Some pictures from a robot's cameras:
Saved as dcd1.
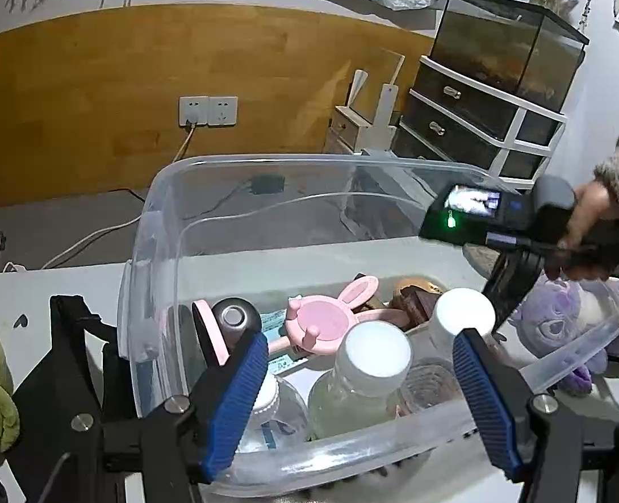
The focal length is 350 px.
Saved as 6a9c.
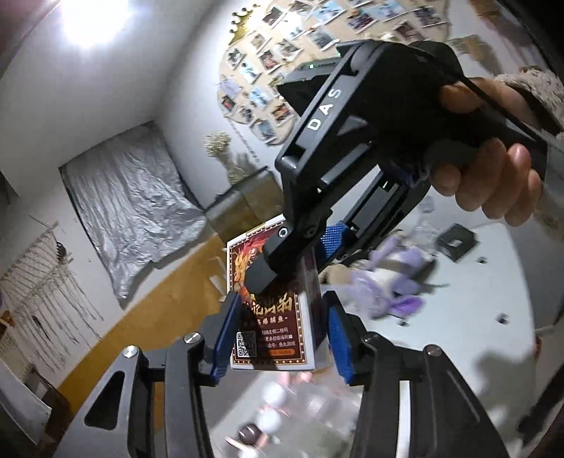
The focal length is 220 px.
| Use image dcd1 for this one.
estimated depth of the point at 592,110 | 516 millimetres |
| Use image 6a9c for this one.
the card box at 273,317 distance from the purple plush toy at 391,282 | 489 millimetres |
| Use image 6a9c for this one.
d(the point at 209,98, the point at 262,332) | 1019 millimetres |
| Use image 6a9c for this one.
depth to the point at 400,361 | 60 millimetres |
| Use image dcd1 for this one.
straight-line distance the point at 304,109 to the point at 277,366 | 842 millimetres |
